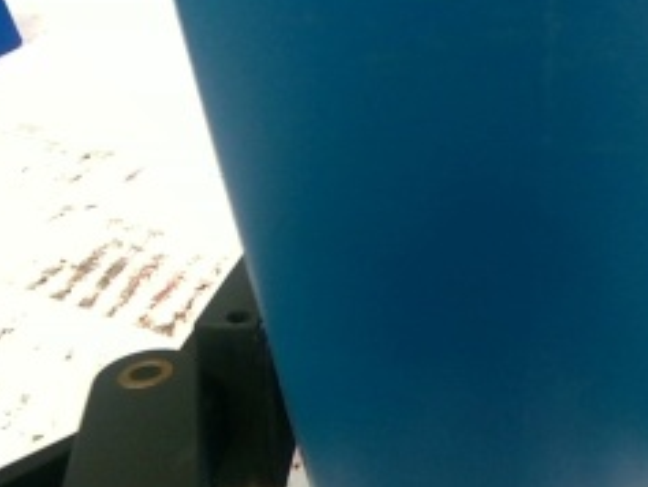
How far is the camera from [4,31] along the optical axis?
0.431 meters

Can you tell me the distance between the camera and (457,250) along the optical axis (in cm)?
5.3

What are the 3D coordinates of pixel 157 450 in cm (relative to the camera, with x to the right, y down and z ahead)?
(-1.7, 2.1, 6.4)

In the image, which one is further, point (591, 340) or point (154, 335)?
point (154, 335)

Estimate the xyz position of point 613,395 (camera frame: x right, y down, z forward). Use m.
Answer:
(0.031, 0.016, 0.060)

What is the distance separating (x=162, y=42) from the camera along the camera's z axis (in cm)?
42.1

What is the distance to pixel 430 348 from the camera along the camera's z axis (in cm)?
6.0

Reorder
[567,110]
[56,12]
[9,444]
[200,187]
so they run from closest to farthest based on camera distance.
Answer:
1. [567,110]
2. [9,444]
3. [200,187]
4. [56,12]

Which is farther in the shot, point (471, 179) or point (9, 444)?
point (9, 444)

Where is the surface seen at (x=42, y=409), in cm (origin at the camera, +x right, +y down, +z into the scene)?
(-8.6, 5.2, 20.0)

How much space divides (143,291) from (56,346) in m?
0.033

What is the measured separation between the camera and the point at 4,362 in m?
0.218

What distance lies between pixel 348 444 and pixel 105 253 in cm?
20.3

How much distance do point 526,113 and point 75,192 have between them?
279 millimetres

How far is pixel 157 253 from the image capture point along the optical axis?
0.249 metres

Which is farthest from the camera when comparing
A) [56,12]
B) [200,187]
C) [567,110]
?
[56,12]

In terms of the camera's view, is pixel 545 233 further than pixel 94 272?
No

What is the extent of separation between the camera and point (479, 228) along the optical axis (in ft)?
0.168

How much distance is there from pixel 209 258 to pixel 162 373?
0.167 meters

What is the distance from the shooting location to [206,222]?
26.1 centimetres

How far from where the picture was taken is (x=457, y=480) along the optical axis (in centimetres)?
6.9

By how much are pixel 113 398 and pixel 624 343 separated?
57mm
